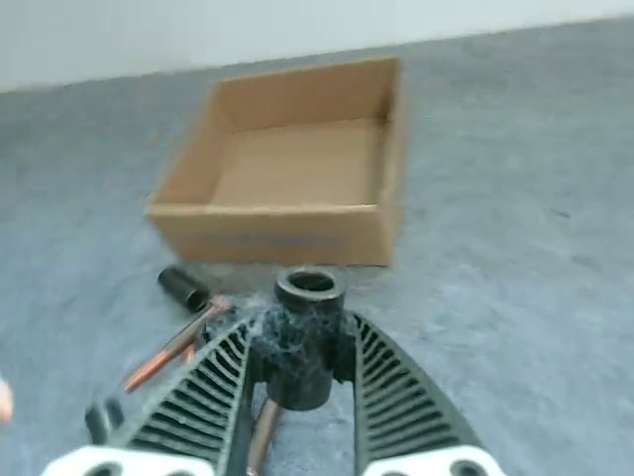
**Question:** Camera-wise, the loose black sleeve at pixel 185,288 or the box at pixel 288,169, which is closer?
**Answer:** The loose black sleeve.

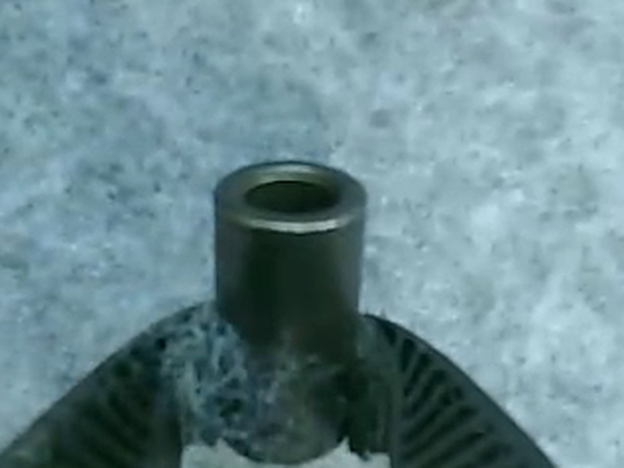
**Question:** Camera-wise, the sleeve at pixel 288,254 or the point at 432,195, which is closer?
**Answer:** The sleeve at pixel 288,254.

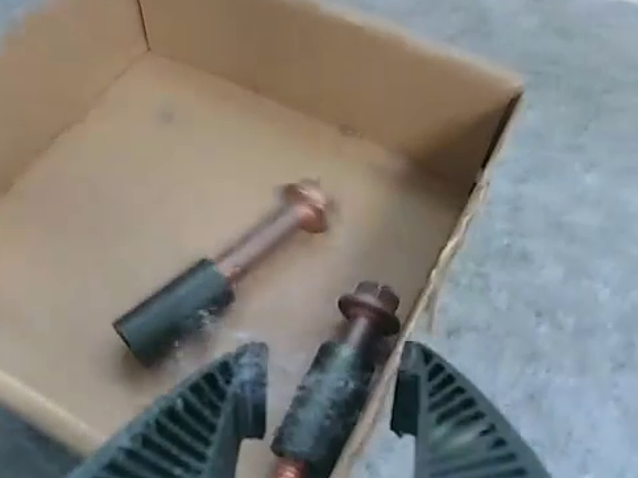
**Question:** Camera-wise, the cardboard box at pixel 313,55 or the point at 613,8, which is closer?
**Answer:** The cardboard box at pixel 313,55.

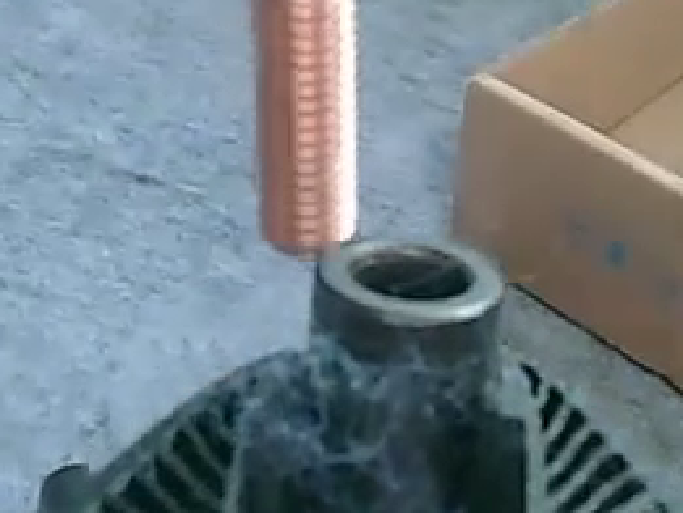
**Question:** Camera-wise, the point at 79,451 or the point at 485,352, which is closer?
**Answer:** The point at 485,352.

